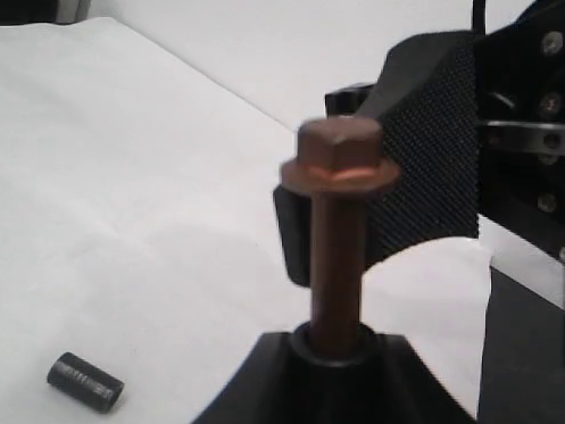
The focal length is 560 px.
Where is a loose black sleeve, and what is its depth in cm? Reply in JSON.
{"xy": [84, 384], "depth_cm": 27.2}
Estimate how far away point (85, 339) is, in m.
0.309
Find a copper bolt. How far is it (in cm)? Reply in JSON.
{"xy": [339, 230], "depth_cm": 9.2}
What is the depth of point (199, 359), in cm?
33.4
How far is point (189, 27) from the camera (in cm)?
70.8
